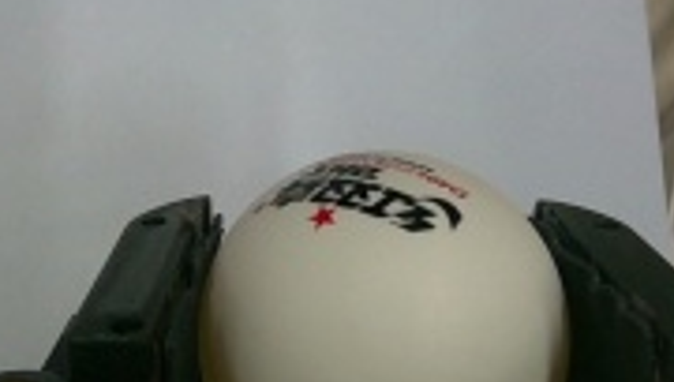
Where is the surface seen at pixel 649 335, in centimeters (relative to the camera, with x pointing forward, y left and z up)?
(6.4, -2.4, -1.1)

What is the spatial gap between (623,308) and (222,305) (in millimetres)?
35

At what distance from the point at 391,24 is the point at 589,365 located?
0.137 m

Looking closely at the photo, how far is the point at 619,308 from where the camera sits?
0.226ft

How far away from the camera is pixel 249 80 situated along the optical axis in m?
0.191

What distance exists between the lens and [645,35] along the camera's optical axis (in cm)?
20.8

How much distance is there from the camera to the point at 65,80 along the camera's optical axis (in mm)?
185

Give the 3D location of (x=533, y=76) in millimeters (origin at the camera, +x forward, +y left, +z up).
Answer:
(202, -47, 27)

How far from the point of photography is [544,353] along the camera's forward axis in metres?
0.073

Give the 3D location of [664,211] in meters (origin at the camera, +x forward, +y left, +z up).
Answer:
(0.201, -0.079, -0.005)

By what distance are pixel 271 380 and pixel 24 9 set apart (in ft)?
0.478

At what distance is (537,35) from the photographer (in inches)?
8.02

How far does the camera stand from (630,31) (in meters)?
0.207

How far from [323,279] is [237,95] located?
0.418 feet

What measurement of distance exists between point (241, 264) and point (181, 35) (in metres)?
0.127

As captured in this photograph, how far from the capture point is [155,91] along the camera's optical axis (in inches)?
7.38

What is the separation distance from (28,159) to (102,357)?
0.129m

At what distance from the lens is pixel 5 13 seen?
0.607ft
